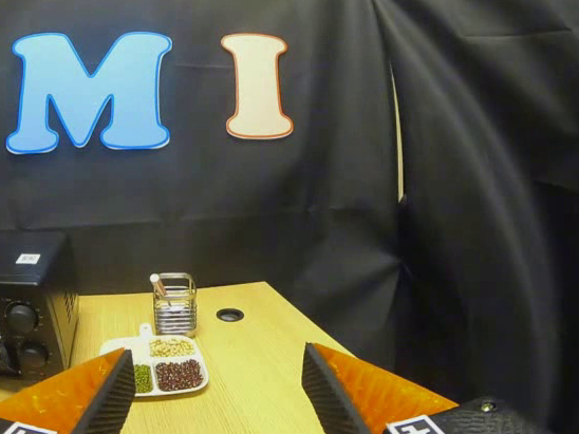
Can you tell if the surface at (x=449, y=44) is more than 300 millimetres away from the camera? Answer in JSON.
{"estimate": true}
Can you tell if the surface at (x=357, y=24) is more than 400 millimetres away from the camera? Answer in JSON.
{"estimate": true}
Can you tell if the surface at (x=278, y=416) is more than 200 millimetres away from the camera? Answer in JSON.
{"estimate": true}
